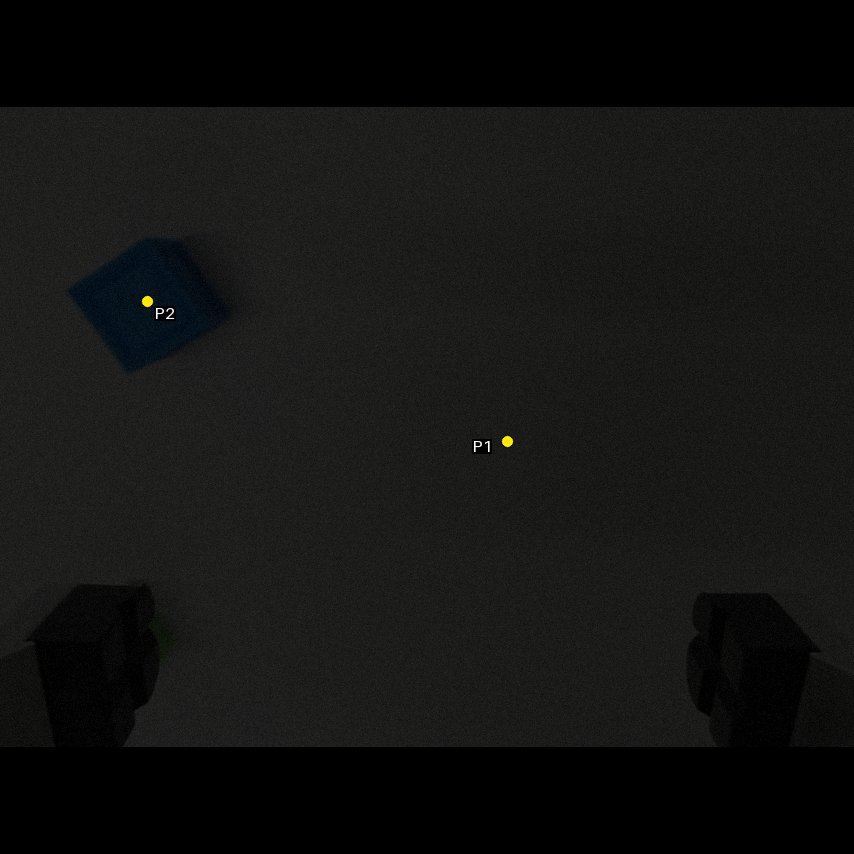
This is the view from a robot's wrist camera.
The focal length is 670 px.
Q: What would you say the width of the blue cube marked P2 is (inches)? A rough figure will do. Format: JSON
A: {"estimate_in": 3}
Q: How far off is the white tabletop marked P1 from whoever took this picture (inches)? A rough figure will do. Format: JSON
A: {"estimate_in": 17}
